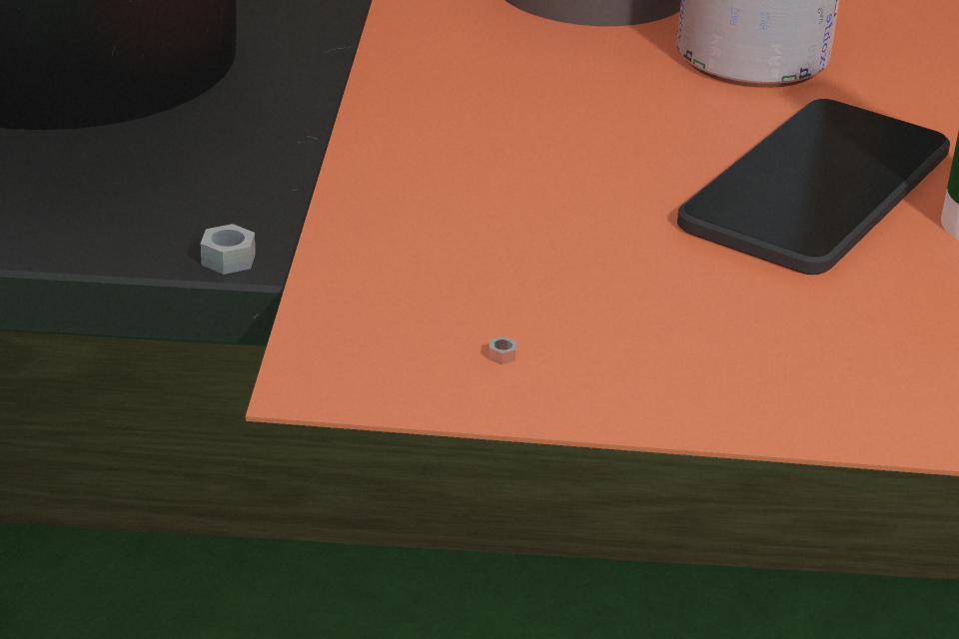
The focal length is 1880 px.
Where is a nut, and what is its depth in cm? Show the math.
Position in the image: (228, 249)
Endpoints: (201, 250), (254, 247)
Span in pixels = √((254 - 201)² + (250 - 247)²) = 53 px
Physical span ≈ 2.0 cm
Depth = focal length · physical span / span in pixels = 1880 · 2.0 / 53 = 70.9 cm
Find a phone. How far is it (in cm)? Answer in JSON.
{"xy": [814, 186], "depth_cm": 78.5}
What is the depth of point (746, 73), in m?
0.88
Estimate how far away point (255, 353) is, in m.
1.56
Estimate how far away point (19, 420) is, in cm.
161.0
